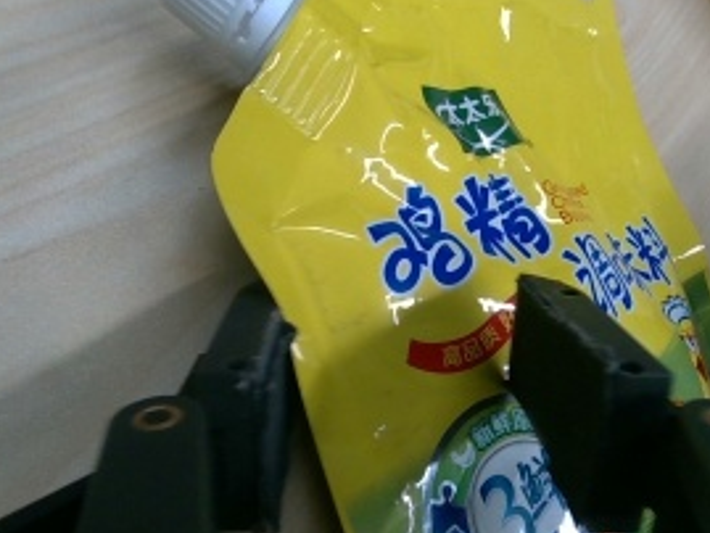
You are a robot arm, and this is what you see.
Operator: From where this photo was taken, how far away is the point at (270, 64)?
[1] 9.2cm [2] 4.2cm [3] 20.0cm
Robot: [1]
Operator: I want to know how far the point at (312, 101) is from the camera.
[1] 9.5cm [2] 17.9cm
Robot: [1]
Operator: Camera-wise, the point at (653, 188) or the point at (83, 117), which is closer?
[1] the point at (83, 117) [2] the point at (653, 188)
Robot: [1]
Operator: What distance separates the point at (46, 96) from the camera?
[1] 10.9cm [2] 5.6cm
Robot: [1]
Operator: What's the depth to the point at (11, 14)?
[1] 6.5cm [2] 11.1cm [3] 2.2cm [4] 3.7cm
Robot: [2]
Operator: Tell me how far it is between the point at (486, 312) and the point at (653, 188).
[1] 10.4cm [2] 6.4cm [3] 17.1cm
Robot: [1]
